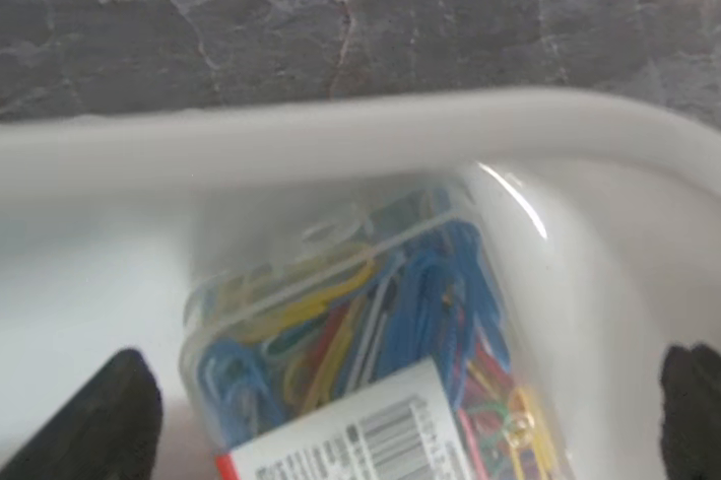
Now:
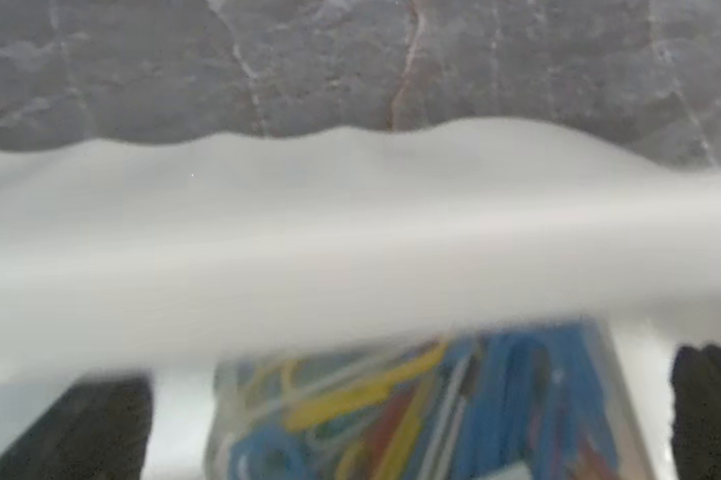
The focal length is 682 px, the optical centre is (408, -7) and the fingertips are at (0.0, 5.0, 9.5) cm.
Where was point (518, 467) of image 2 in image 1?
[427, 362]
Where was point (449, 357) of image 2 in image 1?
[373, 281]
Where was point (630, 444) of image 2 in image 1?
[517, 347]
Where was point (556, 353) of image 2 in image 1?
[459, 276]
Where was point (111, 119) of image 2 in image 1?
[97, 104]
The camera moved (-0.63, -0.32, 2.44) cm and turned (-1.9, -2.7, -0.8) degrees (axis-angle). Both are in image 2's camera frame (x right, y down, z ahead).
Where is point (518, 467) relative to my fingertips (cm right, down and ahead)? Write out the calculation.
Same point in image 1: (427, 362)
Lens distortion: small
With the camera's turn undone = (427, 362) rotated by (1.9, 2.7, 0.8) degrees = (454, 334)
Parallax in y = 334 - 467 = -133 px
Pixels from centre = 334 - (-7) = 341 px
Depth = (focal length * move down - pixels from centre * move ahead) / parallax = (682 * (-0.32) - 341 * 2.44) / (-133) = (-218.24 - 832.04) / (-133) = -1050.28 / (-133) = 7.9 cm
Right of the camera ≈ 1.3 cm
Down from the camera ≈ 5.1 cm
From the fingertips = (right, down, depth) - fingertips = (1.3, 5.1, 7.9) - (0.0, 5.0, 9.5) = (1.3, 0.1, -1.6) cm
Would the fingertips close on that exact spot? yes
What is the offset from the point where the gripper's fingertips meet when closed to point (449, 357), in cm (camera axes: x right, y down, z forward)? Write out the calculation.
Same point in image 1: (373, 281)
Lens distortion: small
With the camera's turn undone = (373, 281) rotated by (1.9, 2.7, 0.8) degrees = (402, 254)
Parallax in y = 254 - 357 = -103 px
Pixels from centre = 254 - (-7) = 261 px
Depth = (focal length * move down - pixels from centre * move ahead) / parallax = (682 * (-0.32) - 261 * 2.44) / (-103) = (-218.24 - 636.84) / (-103) = -855.08 / (-103) = 8.3 cm
Right of the camera ≈ 0.5 cm
Down from the camera ≈ 4.2 cm
From the fingertips = (right, down, depth) - fingertips = (0.5, 4.2, 8.3) - (0.0, 5.0, 9.5) = (0.5, -0.8, -1.2) cm
Would the fingertips close on that exact spot? maybe
